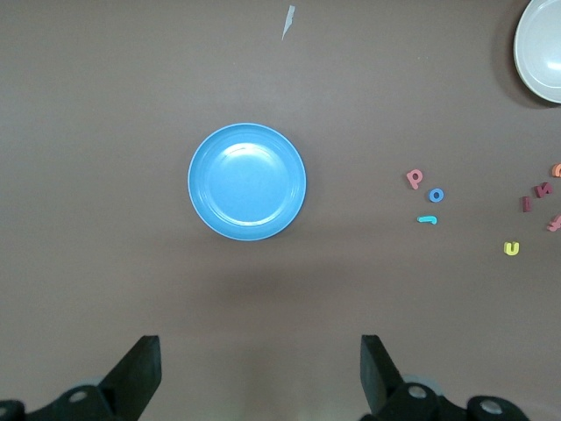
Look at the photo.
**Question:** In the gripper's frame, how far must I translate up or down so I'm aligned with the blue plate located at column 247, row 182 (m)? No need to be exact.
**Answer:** The gripper's vertical error to the blue plate located at column 247, row 182, expressed in its own frame, is 0.08 m up.

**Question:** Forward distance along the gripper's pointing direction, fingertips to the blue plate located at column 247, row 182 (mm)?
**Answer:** Moving straight along its axis, the tool tip reaches the level of the blue plate located at column 247, row 182 after 433 mm.

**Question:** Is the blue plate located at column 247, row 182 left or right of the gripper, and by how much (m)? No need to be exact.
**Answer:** For the fingers to line up with the blue plate located at column 247, row 182, the hand should shift 0.05 m left.

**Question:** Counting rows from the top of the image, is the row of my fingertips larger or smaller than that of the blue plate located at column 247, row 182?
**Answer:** The row number is larger for the fingertips.

